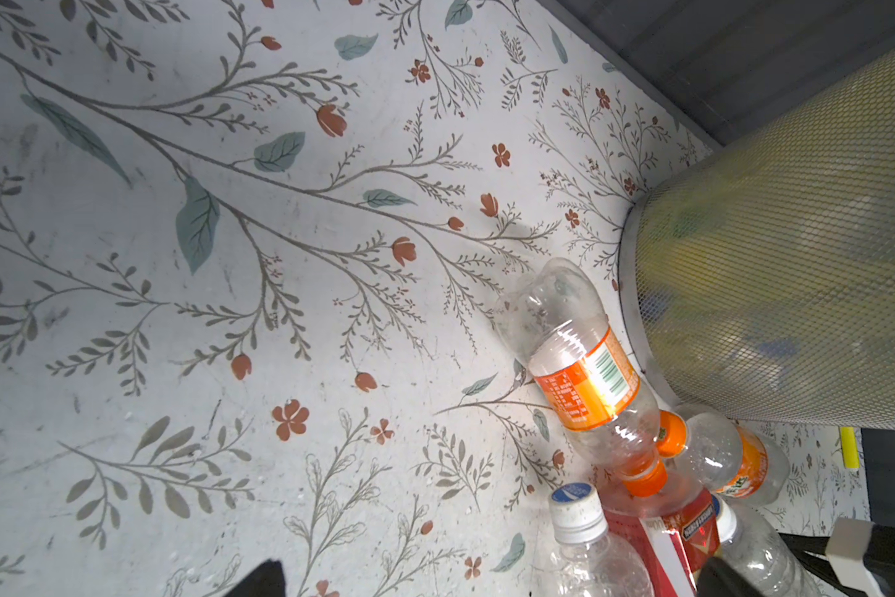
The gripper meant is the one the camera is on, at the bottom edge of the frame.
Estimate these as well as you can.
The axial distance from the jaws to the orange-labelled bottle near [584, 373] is 146 millimeters.
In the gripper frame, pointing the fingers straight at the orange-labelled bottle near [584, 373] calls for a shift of 57 millimeters to the right and 33 millimeters down.
